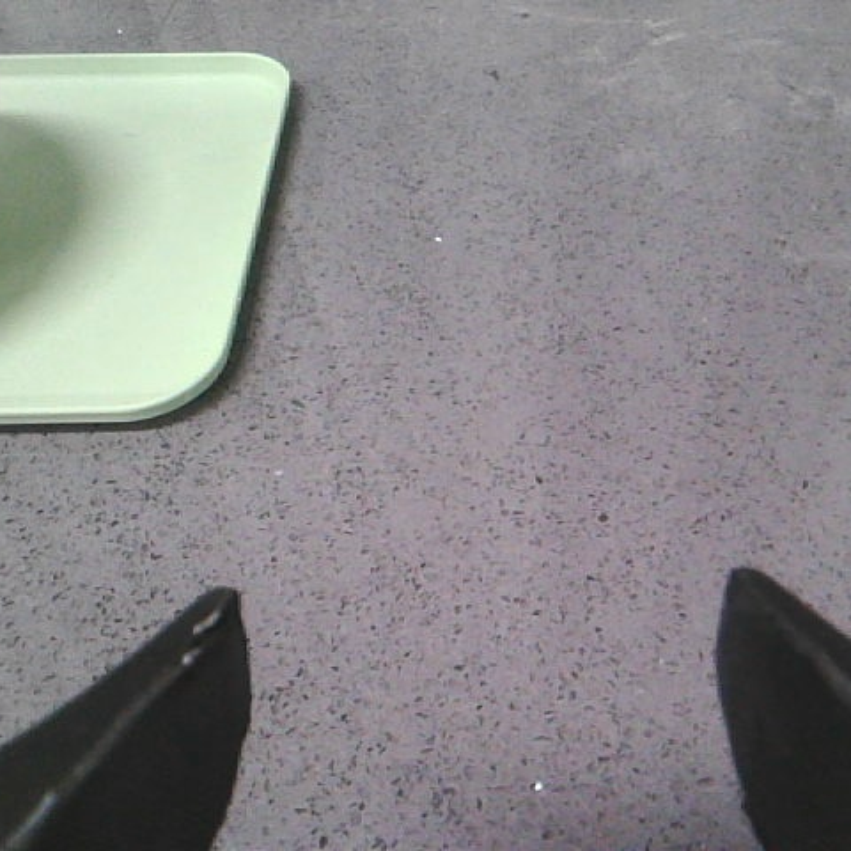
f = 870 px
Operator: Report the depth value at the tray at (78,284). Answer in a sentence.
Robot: The camera is separated from the tray at (78,284) by 381 millimetres.
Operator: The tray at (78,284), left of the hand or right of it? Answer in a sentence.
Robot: In this image, the tray at (78,284) sits on the gripper's left.
